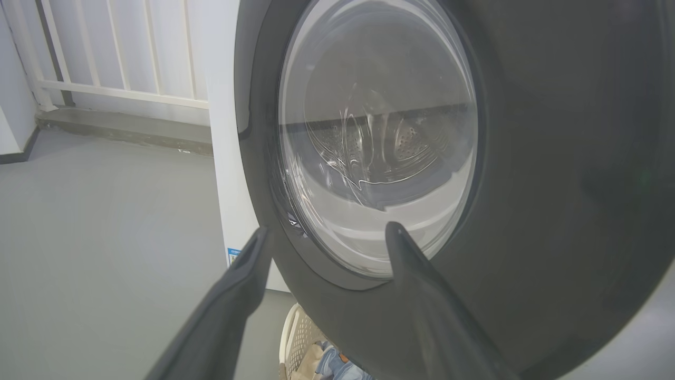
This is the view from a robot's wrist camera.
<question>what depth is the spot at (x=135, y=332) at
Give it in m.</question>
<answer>0.530 m.</answer>
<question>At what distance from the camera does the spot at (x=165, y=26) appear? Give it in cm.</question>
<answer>115.4 cm.</answer>
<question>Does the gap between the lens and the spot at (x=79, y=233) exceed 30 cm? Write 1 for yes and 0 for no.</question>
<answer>1</answer>
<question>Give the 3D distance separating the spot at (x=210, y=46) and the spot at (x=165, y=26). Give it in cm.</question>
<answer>113.0 cm.</answer>
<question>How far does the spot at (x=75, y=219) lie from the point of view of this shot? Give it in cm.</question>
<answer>79.5 cm.</answer>
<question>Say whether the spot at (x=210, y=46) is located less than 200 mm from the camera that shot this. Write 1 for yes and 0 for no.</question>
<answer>0</answer>
